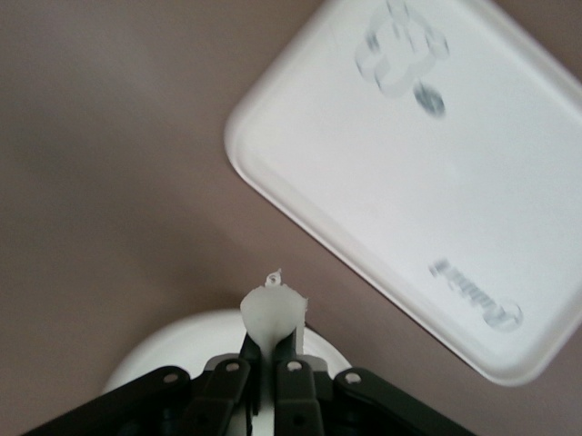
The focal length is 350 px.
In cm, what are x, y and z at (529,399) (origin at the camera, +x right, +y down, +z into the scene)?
(19.4, 14.6, 28.7)

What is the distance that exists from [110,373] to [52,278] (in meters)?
0.084

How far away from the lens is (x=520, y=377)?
0.925 feet

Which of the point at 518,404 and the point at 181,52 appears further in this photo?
the point at 518,404

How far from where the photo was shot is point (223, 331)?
0.257 metres

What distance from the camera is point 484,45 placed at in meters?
0.271

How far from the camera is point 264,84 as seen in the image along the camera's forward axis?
0.262 metres

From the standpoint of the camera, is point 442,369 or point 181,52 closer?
point 181,52

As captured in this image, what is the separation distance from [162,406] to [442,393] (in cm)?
25.3

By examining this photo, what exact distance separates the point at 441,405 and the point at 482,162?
197 millimetres

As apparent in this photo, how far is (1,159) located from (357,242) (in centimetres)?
26.8

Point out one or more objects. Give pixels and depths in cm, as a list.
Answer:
- tray [436, 154]: 27.1 cm
- plate [155, 359]: 25.2 cm

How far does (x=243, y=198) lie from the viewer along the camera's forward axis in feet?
0.871

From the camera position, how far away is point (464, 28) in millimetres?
270

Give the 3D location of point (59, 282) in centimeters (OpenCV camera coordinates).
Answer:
(-17.4, 4.5, 25.9)

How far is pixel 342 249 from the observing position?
10.60 inches

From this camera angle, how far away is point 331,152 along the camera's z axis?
265 millimetres
